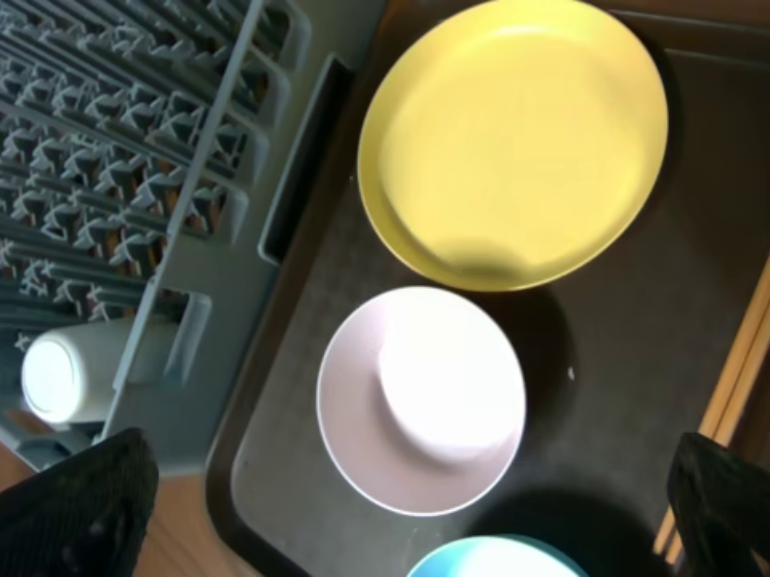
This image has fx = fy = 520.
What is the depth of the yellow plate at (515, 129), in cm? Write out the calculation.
True size ~ 18.4 cm
Edges: (360, 145), (664, 145)
Apparent size = 664 - 360 = 304 px
Depth = focal length * true size / apparent size = 520 * 18.4 / 304 = 31.5 cm
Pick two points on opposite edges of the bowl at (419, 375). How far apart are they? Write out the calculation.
True size ~ 11.9 cm
Edges: (421, 287), (421, 515)
Apparent size = 515 - 287 = 228 px
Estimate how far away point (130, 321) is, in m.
0.356
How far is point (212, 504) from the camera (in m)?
0.364
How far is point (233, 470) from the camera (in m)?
0.370
